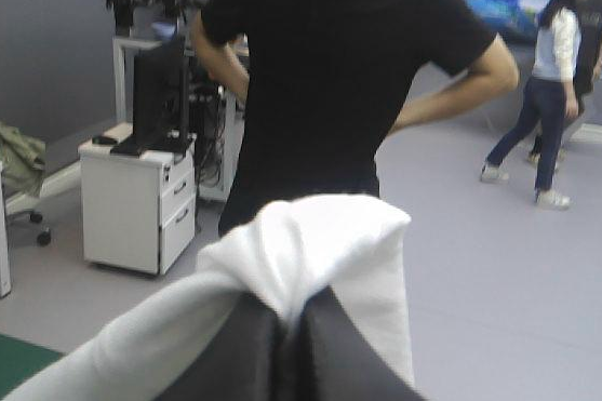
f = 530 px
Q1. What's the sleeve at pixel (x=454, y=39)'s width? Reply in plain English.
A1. Somewhere near 16.9 cm.

